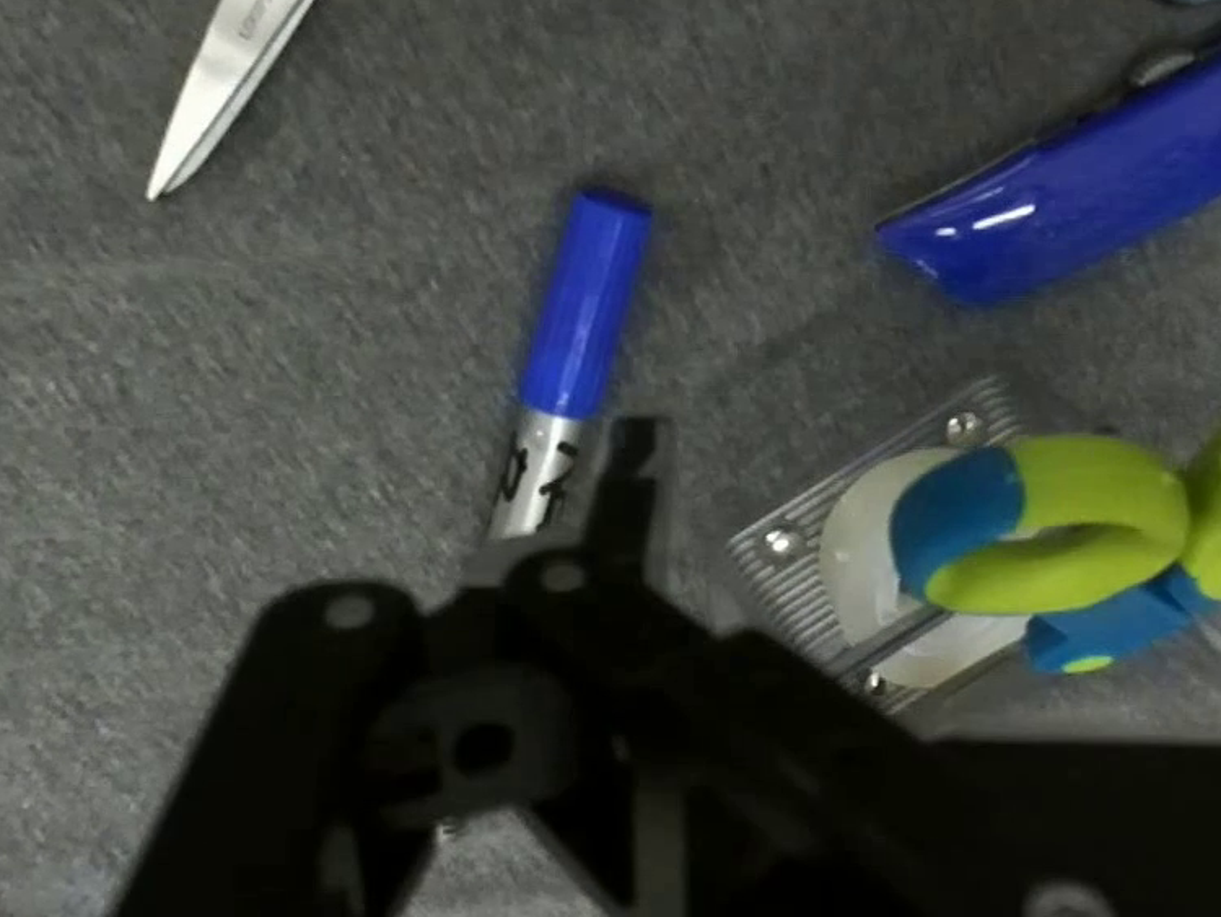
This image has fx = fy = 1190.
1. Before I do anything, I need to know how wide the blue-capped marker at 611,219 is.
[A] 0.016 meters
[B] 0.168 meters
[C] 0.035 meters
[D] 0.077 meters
[A]
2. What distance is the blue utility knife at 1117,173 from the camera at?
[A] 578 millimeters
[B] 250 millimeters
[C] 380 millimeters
[B]
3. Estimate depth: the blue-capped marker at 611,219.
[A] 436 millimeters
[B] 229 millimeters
[B]
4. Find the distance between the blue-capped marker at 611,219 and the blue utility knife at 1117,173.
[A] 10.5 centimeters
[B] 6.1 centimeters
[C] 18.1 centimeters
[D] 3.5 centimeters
[A]
